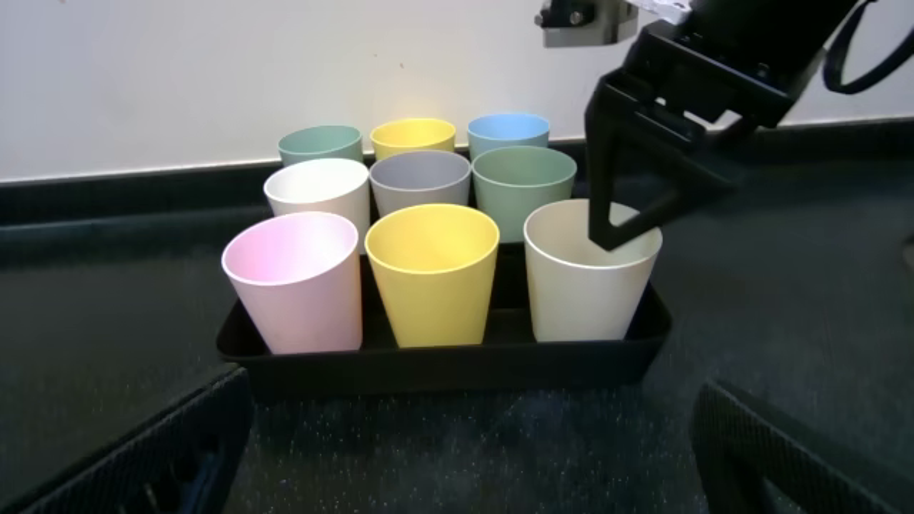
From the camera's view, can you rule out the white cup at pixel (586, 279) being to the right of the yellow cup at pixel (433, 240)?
no
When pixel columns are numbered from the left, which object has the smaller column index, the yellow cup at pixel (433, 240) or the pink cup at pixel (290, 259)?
the pink cup
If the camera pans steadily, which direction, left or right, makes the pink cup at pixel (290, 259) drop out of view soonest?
right
